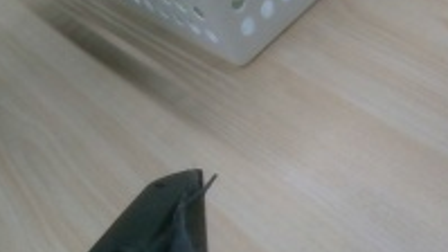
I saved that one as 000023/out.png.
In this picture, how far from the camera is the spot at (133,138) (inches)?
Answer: 10.8
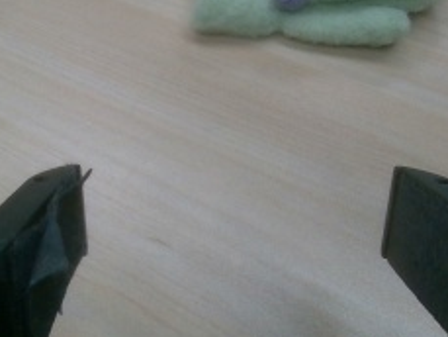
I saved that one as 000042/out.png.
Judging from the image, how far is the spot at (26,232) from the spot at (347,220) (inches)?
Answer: 4.3
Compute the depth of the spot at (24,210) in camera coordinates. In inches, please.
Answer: 2.8
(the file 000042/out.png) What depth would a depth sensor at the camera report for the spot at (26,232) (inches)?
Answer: 2.6
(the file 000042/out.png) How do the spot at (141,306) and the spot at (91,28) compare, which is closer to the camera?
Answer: spot at (141,306)
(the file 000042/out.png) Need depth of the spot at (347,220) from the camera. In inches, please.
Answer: 5.8
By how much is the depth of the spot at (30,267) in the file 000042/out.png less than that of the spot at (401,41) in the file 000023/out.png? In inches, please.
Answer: 7.0
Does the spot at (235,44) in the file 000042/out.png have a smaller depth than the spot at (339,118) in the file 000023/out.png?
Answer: yes
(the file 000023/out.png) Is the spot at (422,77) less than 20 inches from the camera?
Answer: yes
